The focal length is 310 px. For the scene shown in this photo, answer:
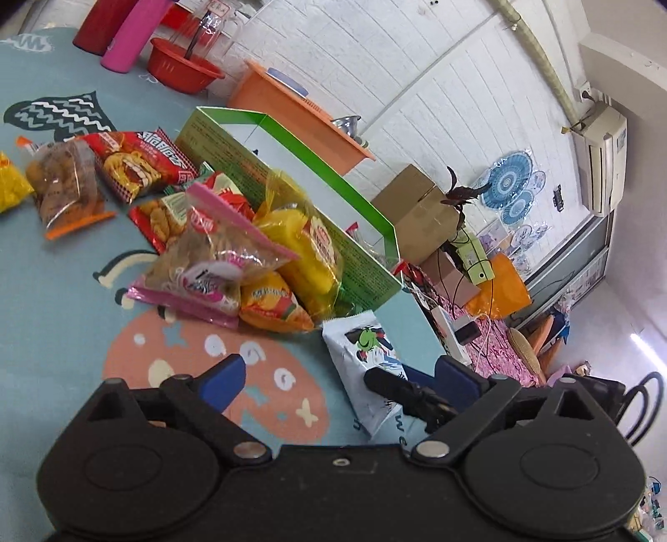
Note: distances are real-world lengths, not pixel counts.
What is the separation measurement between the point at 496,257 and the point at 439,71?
0.91 m

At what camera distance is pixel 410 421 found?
26.4 centimetres

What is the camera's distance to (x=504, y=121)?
0.88m

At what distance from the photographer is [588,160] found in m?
1.04

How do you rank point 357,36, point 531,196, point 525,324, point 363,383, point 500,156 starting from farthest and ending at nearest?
1. point 525,324
2. point 531,196
3. point 500,156
4. point 357,36
5. point 363,383

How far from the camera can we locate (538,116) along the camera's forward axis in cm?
89.1

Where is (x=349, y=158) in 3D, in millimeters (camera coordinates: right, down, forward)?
(12, -241, 556)

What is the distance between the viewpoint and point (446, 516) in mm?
40

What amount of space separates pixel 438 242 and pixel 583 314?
3033mm

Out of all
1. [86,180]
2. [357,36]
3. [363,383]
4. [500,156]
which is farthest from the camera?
[500,156]

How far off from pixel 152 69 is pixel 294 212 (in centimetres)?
48.4

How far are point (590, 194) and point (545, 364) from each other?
80.63 inches

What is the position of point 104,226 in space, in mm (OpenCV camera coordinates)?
(-163, -40, 163)

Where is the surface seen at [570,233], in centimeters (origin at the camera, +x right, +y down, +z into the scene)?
(155.4, -36.0, 168.7)

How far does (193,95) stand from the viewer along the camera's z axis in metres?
0.46

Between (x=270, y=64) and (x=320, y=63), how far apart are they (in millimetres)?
120

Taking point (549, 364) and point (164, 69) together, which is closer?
point (164, 69)

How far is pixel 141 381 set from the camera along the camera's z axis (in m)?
0.13

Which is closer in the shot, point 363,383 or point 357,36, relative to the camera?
point 363,383

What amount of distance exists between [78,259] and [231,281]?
10.1 cm

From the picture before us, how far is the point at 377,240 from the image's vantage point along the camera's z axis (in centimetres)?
48.1

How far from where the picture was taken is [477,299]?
1.25 metres

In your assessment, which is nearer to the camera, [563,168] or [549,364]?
[563,168]
